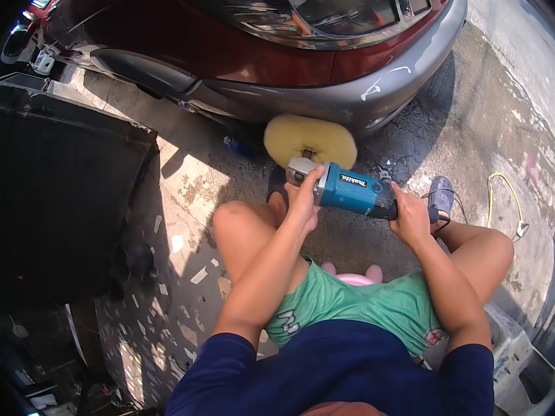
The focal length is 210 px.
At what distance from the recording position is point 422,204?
39.4 centimetres

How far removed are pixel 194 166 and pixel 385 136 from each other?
3.175ft

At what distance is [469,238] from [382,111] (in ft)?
1.360

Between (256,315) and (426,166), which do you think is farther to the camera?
(426,166)

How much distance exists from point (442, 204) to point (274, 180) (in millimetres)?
716

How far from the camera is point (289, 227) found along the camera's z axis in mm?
416

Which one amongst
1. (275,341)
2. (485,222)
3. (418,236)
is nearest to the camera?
(418,236)

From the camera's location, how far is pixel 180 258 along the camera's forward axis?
3.758 ft

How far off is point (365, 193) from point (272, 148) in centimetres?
25.8

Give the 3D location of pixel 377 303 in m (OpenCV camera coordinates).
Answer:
(0.238, 0.230, 0.436)

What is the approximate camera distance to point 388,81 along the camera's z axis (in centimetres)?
30.1

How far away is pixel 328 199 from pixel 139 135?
49.23 inches

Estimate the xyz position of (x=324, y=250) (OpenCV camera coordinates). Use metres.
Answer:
(0.198, 0.179, 0.877)

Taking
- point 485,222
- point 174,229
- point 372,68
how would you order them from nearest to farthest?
1. point 372,68
2. point 485,222
3. point 174,229

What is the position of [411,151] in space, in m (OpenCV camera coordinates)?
(0.572, -0.250, 0.769)

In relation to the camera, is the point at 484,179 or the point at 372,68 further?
the point at 484,179

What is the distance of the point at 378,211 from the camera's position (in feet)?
1.432

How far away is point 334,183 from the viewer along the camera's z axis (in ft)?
1.434

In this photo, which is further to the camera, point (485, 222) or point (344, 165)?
point (485, 222)

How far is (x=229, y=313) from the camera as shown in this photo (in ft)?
1.159

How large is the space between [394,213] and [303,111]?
0.301 m

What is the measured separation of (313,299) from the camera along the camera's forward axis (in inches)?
17.70

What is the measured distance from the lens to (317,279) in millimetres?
483
